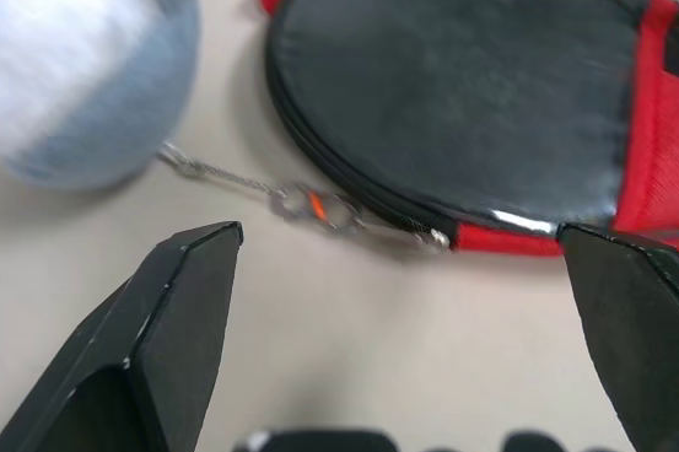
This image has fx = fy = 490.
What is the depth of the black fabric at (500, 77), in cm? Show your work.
Real size ≈ 14.4 cm
Opposite edges: (269, 45), (630, 96)
Size in the image = √((630 - 269)² + (96 - 45)²) = 365 px
Depth = focal length × real size / size in the image = 490 × 14.4 / 365 = 19.3 cm
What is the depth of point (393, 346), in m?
0.148
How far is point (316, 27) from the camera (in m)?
0.197
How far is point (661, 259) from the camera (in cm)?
7.5
